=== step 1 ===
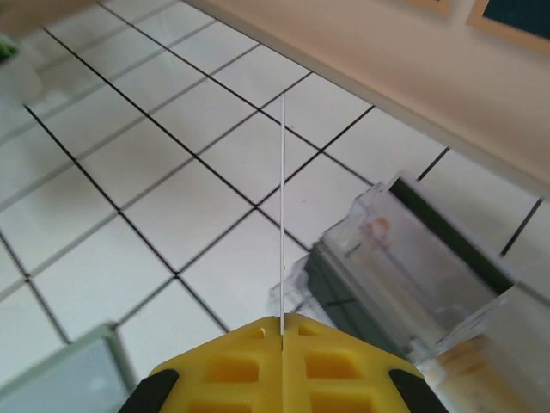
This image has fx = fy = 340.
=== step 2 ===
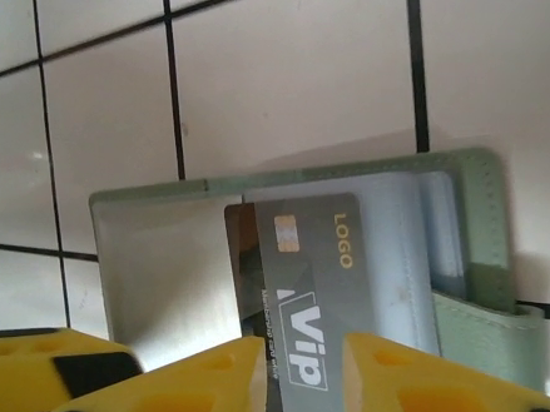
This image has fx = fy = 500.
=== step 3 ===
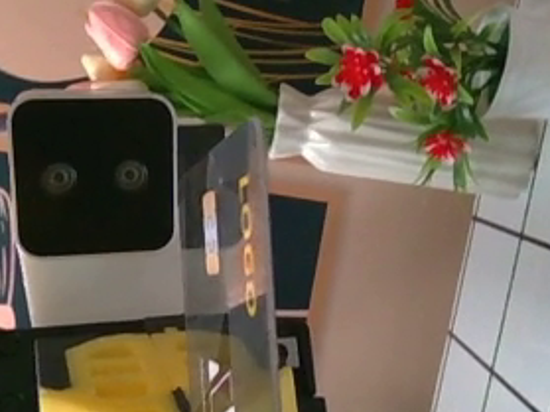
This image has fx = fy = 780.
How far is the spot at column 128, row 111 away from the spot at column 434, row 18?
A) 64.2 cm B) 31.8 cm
B) 31.8 cm
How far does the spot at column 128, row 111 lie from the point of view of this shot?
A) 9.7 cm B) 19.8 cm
B) 19.8 cm
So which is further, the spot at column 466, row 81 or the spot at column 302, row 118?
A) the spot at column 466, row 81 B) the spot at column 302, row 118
B) the spot at column 302, row 118
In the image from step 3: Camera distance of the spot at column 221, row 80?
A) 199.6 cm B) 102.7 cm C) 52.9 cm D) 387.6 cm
C) 52.9 cm
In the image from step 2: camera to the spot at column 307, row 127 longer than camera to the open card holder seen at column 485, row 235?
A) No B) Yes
B) Yes
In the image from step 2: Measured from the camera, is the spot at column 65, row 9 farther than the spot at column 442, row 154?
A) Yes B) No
A) Yes
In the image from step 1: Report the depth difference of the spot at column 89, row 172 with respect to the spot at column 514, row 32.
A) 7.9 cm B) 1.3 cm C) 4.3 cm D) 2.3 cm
A) 7.9 cm
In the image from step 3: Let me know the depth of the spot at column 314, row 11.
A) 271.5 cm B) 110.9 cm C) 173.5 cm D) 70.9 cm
D) 70.9 cm
